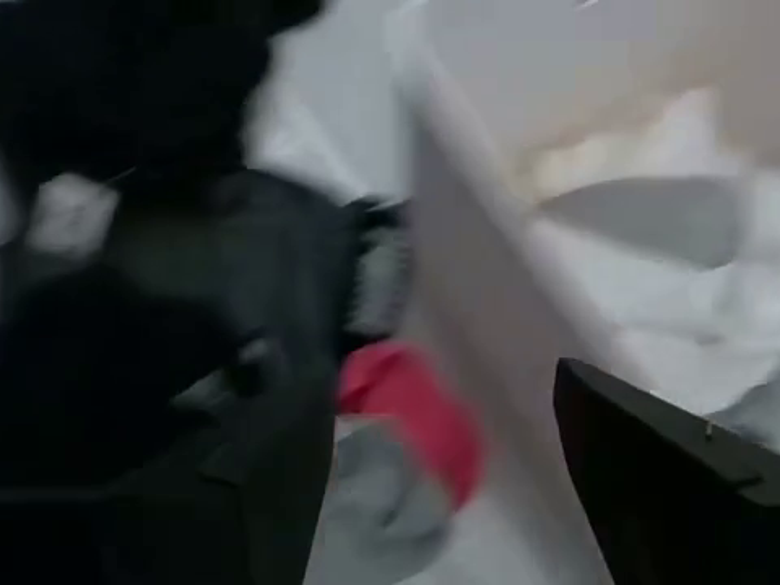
Query: On which side of the white paper tag located at (75,203), left or right as the camera sees it, should a brace go so it doesn't tip when the gripper pushes it sideways?
Result: Left
Query: If the right side of the image is trimmed away right up to the gripper, is the white paper tag located at (75,203) removed?
Result: No
Query: Which way should the gripper drift, right or left, to bump into the black garment located at (112,82)?
Result: Left
